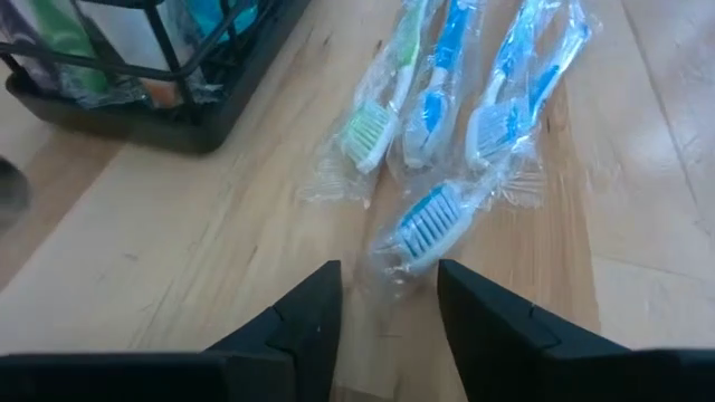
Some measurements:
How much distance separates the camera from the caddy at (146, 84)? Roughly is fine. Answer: 5 inches from the camera.
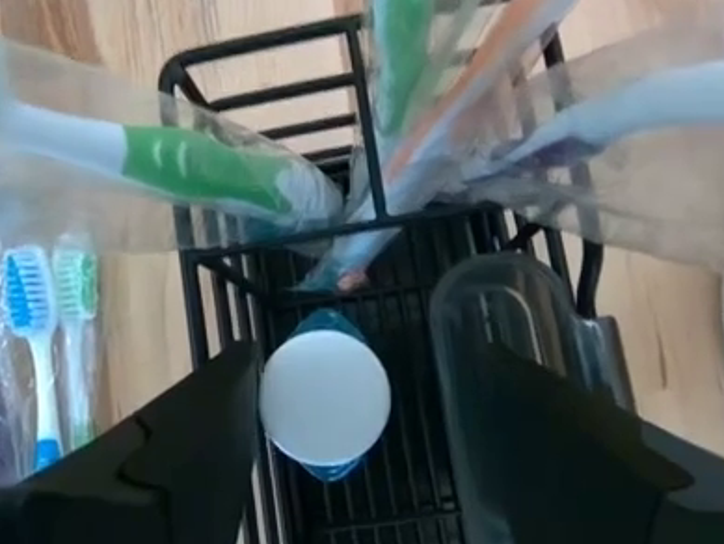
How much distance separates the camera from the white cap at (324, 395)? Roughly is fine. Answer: 4 inches from the camera.
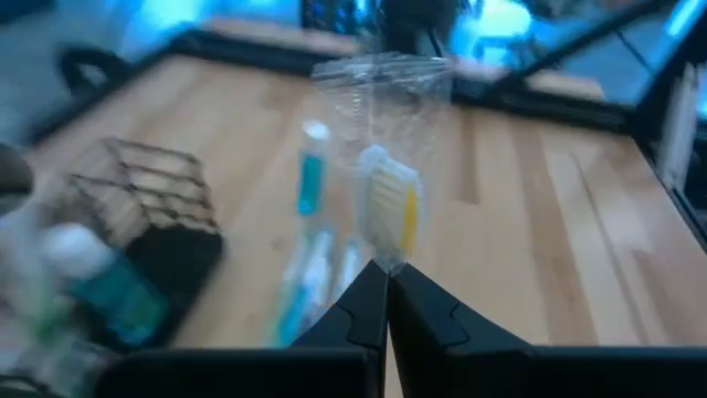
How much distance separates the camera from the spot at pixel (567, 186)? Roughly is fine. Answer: 17 inches from the camera.
